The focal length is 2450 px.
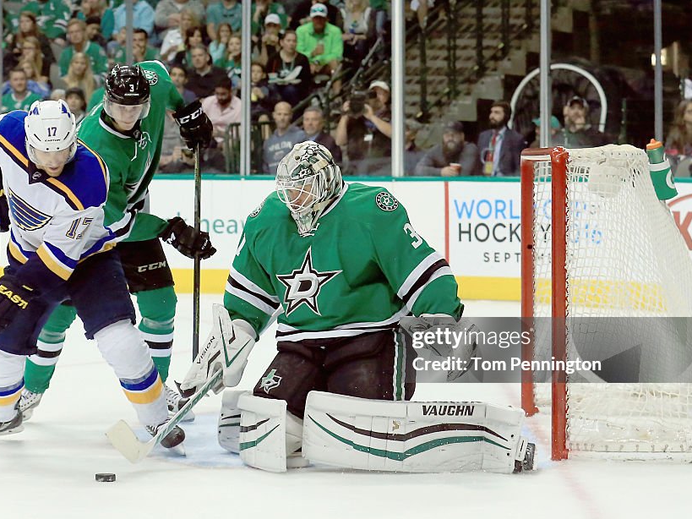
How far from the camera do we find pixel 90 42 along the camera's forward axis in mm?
16680

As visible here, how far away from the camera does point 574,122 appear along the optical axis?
14.4 m

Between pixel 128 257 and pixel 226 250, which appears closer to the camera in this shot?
pixel 128 257

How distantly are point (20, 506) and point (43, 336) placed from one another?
1.75 m

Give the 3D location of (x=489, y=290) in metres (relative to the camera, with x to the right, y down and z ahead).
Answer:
(0.81, 0.17, 13.78)

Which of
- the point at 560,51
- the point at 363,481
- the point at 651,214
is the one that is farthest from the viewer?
the point at 560,51

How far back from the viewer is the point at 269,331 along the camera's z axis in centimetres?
1193

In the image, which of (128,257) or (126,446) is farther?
(128,257)

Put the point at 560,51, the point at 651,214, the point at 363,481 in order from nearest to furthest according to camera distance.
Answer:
the point at 363,481
the point at 651,214
the point at 560,51

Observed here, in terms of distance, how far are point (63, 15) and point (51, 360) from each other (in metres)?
9.77

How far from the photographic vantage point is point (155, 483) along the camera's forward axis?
6132mm

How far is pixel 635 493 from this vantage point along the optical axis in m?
5.91

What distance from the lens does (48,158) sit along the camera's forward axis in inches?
247

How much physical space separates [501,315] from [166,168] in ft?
11.7

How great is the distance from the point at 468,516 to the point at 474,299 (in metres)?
8.35

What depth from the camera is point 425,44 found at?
15.0 m

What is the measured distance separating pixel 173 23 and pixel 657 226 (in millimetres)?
9547

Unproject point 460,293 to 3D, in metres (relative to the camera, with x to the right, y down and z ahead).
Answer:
(0.65, 0.19, 13.85)

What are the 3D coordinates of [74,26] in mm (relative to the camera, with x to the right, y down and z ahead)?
(-1868, -1603, 16866)

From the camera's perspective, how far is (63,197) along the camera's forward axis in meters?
6.38

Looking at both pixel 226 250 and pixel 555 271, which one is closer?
pixel 555 271

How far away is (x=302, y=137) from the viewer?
15.4 m

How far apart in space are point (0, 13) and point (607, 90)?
435 cm
